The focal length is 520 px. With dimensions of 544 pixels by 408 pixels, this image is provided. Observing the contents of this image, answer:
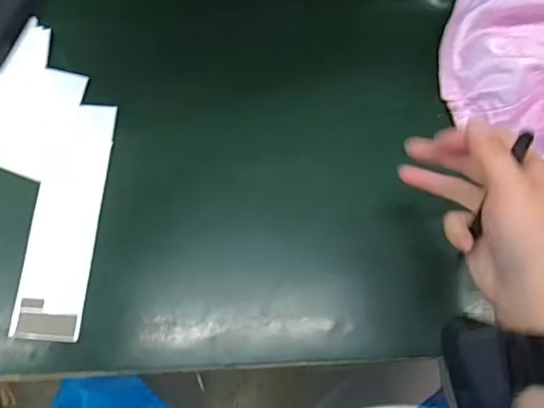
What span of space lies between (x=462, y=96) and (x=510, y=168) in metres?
0.173

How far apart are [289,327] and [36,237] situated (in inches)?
9.19

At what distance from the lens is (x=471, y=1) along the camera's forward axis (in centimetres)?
52.9

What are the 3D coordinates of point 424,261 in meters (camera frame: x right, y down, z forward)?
(0.143, 0.057, 0.505)

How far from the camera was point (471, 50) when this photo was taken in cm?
50.6

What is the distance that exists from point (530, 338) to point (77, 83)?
436 mm

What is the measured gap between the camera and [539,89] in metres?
0.500

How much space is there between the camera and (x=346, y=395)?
0.582 meters

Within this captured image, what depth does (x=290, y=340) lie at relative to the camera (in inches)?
16.48

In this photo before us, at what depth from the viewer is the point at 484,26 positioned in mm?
525

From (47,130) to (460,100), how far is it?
37.9 cm

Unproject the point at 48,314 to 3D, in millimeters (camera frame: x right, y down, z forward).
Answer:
(-187, 94, 421)

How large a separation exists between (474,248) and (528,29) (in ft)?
0.947

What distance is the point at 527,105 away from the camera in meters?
0.501

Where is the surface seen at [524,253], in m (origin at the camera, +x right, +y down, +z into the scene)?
(0.154, 0.032, 0.331)

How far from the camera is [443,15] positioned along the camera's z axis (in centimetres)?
54.7

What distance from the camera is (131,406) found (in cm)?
54.5
